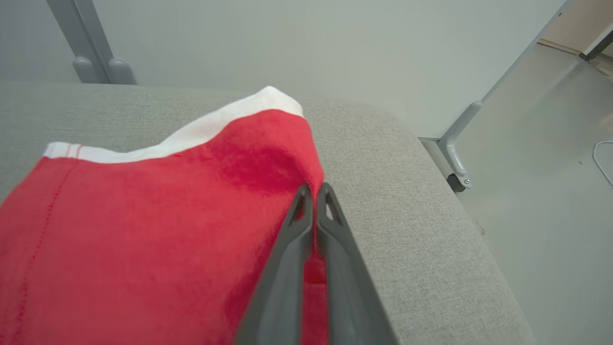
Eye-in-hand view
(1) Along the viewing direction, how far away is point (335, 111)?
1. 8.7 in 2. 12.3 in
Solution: 2. 12.3 in
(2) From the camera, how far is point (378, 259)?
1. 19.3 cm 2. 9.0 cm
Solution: 1. 19.3 cm
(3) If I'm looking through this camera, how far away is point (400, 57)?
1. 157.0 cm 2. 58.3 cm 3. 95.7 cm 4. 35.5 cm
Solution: 2. 58.3 cm
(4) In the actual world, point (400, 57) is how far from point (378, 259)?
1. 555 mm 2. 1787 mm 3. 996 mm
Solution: 1. 555 mm
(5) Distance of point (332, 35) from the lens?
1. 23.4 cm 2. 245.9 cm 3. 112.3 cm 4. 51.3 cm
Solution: 4. 51.3 cm
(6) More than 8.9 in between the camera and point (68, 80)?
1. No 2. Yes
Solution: 2. Yes
